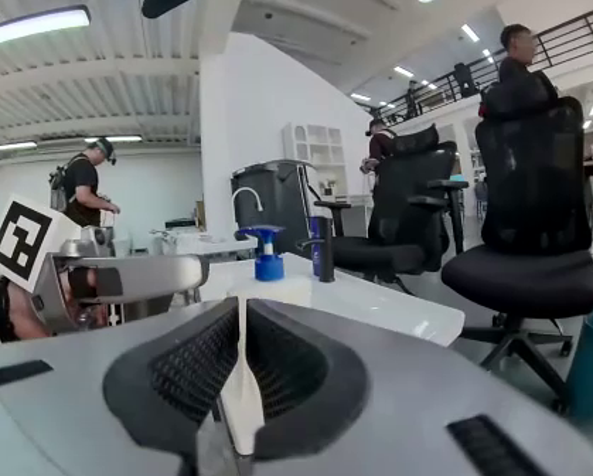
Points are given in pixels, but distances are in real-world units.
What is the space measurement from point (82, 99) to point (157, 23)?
83.17 inches

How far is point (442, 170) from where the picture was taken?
3.498ft

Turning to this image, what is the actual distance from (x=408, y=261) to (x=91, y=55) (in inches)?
134.54

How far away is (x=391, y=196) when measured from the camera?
4.245 ft

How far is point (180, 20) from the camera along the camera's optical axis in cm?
116.7

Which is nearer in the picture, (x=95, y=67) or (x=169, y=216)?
(x=95, y=67)

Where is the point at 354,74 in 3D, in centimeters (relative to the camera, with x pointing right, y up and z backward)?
(225.7, 532.6, -594.8)

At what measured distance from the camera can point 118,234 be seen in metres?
3.775

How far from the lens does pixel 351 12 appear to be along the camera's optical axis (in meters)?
4.065

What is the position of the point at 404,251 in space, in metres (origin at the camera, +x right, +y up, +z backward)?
(0.404, -0.060, -0.807)

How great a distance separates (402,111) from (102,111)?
7.983 metres

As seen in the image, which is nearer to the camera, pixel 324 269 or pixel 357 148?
pixel 324 269

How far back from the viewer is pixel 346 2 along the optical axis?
12.140 ft

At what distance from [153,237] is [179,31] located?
4127 millimetres

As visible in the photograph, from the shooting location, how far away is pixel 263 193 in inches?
65.25

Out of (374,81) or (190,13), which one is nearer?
(190,13)

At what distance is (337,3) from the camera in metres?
3.735

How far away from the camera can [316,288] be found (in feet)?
2.027

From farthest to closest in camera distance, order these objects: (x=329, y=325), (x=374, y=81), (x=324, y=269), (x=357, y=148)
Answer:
1. (x=374, y=81)
2. (x=357, y=148)
3. (x=324, y=269)
4. (x=329, y=325)

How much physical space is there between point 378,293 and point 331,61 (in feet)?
27.159

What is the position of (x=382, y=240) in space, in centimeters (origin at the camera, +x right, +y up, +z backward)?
(51.4, -2.3, -129.2)

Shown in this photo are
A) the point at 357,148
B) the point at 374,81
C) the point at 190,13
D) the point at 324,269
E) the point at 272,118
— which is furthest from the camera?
the point at 374,81

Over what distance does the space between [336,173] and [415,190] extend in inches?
91.66
